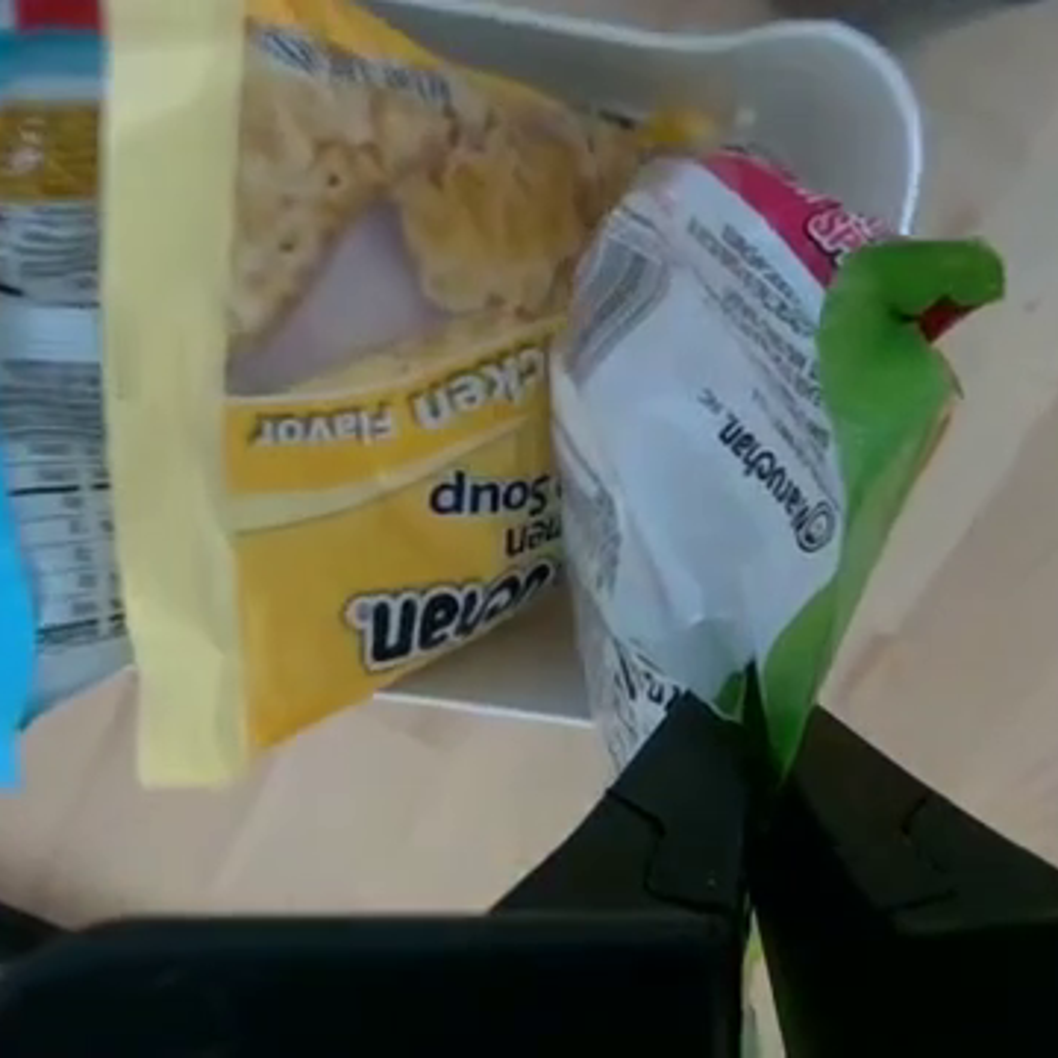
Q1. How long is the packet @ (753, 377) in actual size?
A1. 6.6 cm

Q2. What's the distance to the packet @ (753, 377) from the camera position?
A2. 9.7 cm

